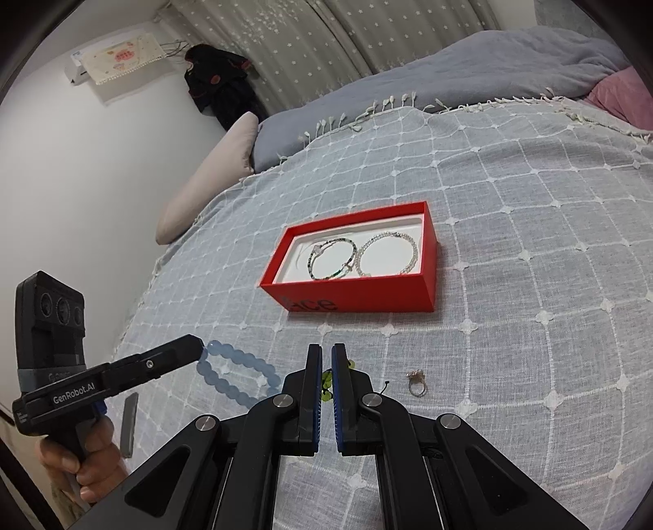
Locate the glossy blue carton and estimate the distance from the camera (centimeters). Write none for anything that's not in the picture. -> none
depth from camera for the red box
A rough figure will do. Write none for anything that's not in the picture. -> 23 centimeters
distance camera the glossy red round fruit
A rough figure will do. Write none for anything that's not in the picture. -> none
